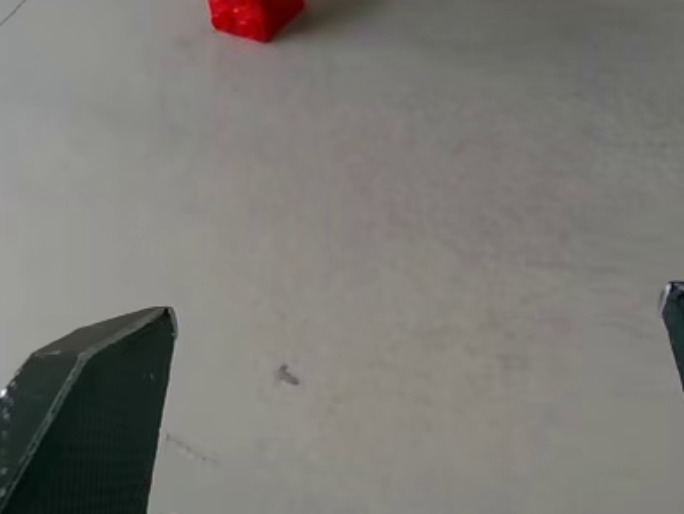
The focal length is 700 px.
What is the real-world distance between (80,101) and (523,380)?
225 mm

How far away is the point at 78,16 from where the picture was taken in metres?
0.359

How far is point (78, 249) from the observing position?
9.96 inches

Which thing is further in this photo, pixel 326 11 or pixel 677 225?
pixel 326 11

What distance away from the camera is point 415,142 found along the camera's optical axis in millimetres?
280

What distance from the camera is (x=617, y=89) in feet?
0.967

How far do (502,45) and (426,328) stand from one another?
162mm

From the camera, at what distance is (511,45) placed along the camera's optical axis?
32.0 cm

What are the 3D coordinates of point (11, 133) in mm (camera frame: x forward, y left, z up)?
(299, 140, 52)

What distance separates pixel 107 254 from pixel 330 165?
0.089 metres

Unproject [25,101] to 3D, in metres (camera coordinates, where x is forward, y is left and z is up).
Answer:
(0.314, 0.140, 0.069)

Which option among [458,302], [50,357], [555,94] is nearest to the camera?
[50,357]

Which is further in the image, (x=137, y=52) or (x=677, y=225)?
(x=137, y=52)

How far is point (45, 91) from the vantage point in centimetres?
31.8

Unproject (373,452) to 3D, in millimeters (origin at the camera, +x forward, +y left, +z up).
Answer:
(194, -9, -55)

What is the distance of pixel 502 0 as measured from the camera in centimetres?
34.5

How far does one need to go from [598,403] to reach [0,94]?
28.1 centimetres

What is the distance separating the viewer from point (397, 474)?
0.623ft

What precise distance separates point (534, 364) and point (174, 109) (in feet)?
0.612

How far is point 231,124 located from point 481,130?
10.2 cm

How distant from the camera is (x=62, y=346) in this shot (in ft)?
0.262

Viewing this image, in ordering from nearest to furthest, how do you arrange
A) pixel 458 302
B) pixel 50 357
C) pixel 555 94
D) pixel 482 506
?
pixel 50 357 < pixel 482 506 < pixel 458 302 < pixel 555 94

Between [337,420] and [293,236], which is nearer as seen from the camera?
[337,420]
